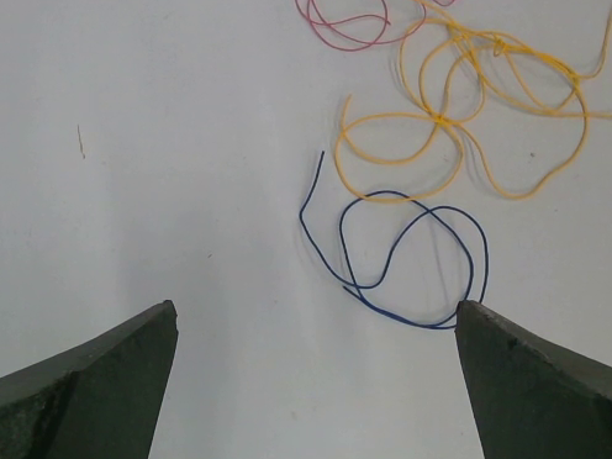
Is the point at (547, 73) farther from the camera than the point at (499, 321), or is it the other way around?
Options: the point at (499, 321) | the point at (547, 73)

the point at (547, 73)

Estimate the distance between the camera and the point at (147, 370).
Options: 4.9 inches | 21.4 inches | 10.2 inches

4.9 inches

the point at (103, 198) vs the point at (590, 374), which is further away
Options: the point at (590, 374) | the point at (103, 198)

the point at (103, 198)

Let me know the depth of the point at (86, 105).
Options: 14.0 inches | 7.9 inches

14.0 inches

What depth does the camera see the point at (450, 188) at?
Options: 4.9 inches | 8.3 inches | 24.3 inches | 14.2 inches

14.2 inches

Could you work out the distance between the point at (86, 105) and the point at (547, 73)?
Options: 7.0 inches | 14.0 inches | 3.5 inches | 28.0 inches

14.0 inches

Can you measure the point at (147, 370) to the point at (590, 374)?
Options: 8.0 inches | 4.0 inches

4.0 inches

